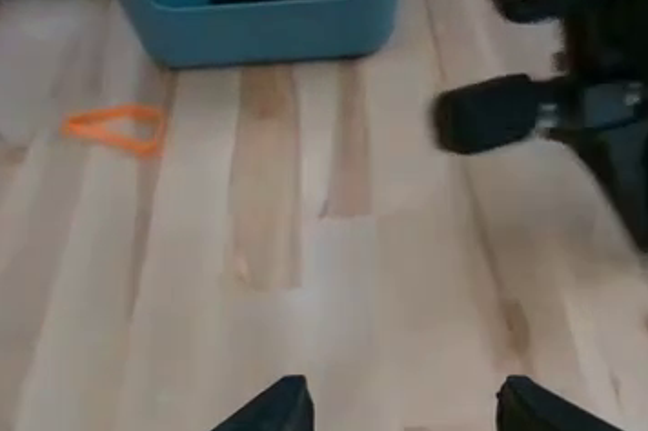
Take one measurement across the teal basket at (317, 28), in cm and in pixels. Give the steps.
Physical size: about 17.5 cm
Edge pixels: (133, 24), (394, 24)
Apparent size = 394 - 133 = 261 px
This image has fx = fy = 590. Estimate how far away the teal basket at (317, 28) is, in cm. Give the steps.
Distance from the camera = focal length * physical size / apparent size = 590 * 17.5 / 261 = 39.6 cm
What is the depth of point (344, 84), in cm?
40.7
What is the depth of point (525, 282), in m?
0.305
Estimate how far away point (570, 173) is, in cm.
34.9
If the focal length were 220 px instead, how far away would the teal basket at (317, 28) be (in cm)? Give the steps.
Distance from the camera = focal length * physical size / apparent size = 220 * 17.5 / 261 = 14.8 cm
